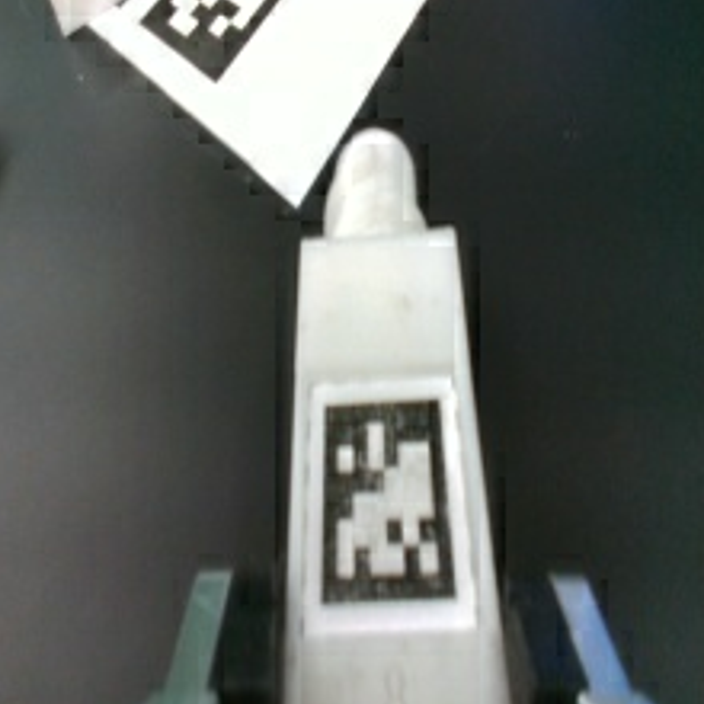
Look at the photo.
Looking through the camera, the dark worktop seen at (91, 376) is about 13.8cm away.
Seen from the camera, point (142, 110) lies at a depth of 18.0cm.
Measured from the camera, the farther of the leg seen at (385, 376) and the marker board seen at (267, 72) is the marker board.
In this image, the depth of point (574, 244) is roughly 13.2cm.
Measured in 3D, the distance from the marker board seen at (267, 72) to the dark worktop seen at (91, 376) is 8.2cm.
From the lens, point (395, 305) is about 8.1cm away.
